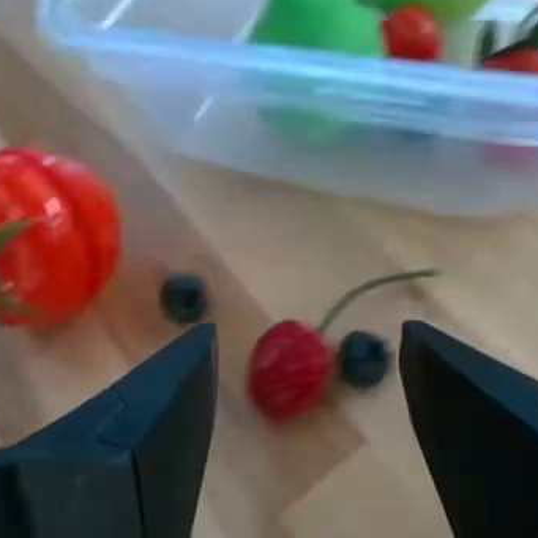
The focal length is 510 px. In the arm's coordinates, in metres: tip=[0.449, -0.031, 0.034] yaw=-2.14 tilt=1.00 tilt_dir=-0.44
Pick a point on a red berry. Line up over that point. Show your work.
Red berry: pixel (291, 357)
Spot straight below the gripper: (333, 405)
Gap right in the image ≈ -0.009 m
Gap up in the image ≈ 0.008 m
Image right, in the arm's axes = (cos(yaw), sin(yaw)) = (cos(-2.14), sin(-2.14)) = (-0.539, -0.842)
Image up, in the arm's axes = (-sin(yaw), cos(yaw)) = (0.842, -0.539)
Move = gap right * image right + gap up * image up = -0.009 * (-0.539, -0.842) + 0.008 * (0.842, -0.539) = (0.012, 0.003) m
New position = tip + move = (0.449, -0.031) + (0.012, 0.003) = (0.461, -0.028) m
Length of the move = sqrt(0.012^2 + 0.003^2) = 0.012 m
Lined up before moving (within 0.02 m)? 0.012 < 0.02, so yes
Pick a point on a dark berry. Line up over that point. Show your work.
Dark berry: pixel (363, 351)
Spot straight below the gripper: (333, 405)
Gap right in the image ≈ 0.011 m
Gap up in the image ≈ 0.013 m
Image right, in the arm's axes = (cos(yaw), sin(yaw)) = (cos(-2.14), sin(-2.14)) = (-0.539, -0.842)
Image up, in the arm's axes = (-sin(yaw), cos(yaw)) = (0.842, -0.539)
Move = gap right * image right + gap up * image up = 0.011 * (-0.539, -0.842) + 0.013 * (0.842, -0.539) = (0.005, -0.016) m
New position = tip + move = (0.449, -0.031) + (0.005, -0.016) = (0.454, -0.047) m
Length of the move = sqrt(0.005^2 + (-0.016)^2) = 0.017 m
Lined up before moving (within 0.02 m)? 0.017 < 0.02, so yes
